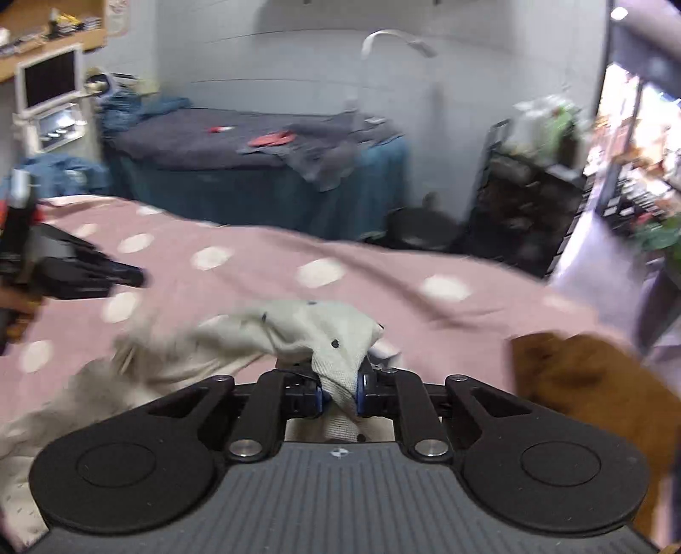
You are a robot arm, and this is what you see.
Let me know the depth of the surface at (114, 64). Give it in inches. about 63.2 inches
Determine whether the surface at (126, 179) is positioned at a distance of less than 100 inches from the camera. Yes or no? yes
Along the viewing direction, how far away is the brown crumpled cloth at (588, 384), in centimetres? about 23.1 centimetres
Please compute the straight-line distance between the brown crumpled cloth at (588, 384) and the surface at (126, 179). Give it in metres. about 1.964 metres
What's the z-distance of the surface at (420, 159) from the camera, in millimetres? about 1386 millimetres
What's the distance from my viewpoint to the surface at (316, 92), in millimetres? about 1469 millimetres
